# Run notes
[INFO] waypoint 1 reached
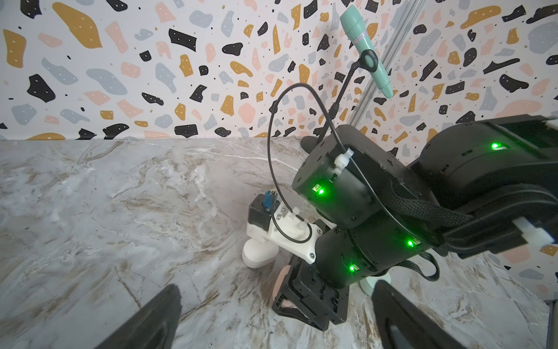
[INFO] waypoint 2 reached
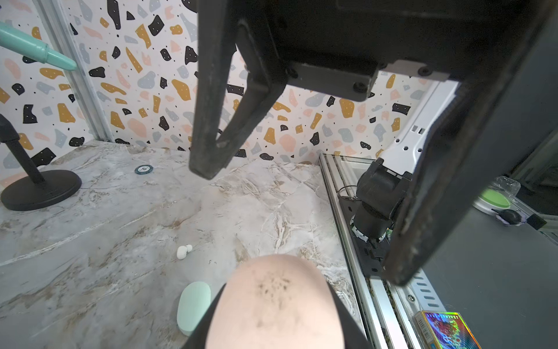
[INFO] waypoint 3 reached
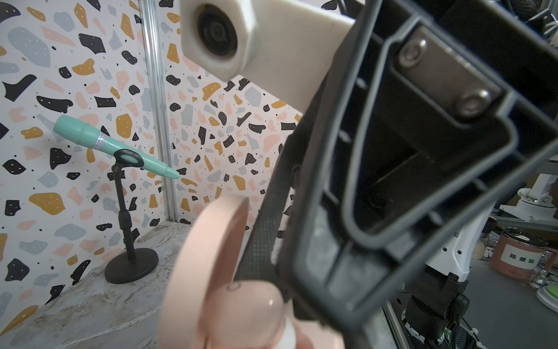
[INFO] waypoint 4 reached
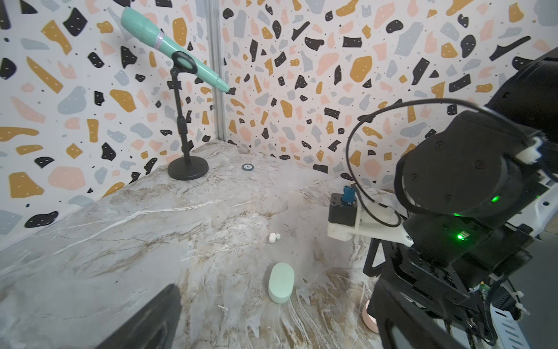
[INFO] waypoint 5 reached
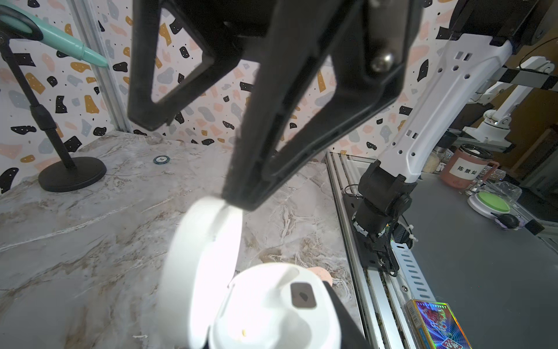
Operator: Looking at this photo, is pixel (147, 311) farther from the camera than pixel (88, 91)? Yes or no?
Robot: No
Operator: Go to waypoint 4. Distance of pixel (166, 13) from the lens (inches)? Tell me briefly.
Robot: Estimated at 20.2 in.
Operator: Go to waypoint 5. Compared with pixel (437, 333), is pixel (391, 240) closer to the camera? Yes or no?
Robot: No
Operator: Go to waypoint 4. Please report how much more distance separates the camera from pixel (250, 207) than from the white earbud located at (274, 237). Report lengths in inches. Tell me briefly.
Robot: Approximately 3.2 in.
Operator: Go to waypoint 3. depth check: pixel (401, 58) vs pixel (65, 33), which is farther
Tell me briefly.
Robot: Pixel (65, 33) is further.
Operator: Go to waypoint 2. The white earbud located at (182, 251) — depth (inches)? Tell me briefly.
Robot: It's about 13.1 in away.
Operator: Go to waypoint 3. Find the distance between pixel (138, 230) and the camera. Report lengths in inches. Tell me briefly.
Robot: Pixel (138, 230) sits about 25.9 in away.
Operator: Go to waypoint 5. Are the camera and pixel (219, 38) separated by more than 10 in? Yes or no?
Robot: No
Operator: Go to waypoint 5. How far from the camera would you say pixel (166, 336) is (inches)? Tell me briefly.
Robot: About 2.0 in from the camera.
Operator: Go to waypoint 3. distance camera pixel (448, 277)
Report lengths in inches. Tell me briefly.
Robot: I'd estimate 12.7 in.
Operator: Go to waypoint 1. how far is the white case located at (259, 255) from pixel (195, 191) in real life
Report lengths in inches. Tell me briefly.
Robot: ~7.2 in
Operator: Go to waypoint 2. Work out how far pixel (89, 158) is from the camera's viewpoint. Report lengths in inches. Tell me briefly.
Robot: Estimated at 20.7 in.
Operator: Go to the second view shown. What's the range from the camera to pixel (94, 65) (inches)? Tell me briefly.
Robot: Approximately 21.6 in.
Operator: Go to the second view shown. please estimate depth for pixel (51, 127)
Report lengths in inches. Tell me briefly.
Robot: I'd say 20.1 in.
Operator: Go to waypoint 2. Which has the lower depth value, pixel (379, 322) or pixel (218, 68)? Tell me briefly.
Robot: It's pixel (218, 68).
